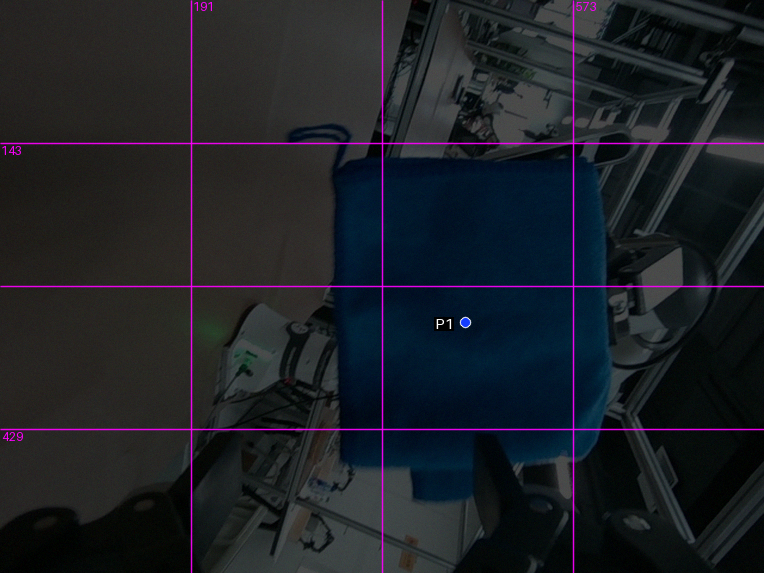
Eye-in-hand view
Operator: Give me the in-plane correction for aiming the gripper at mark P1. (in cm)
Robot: 4.0cm to the right, then 5.0cm up
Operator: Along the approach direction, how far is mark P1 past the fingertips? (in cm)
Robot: 1.3cm
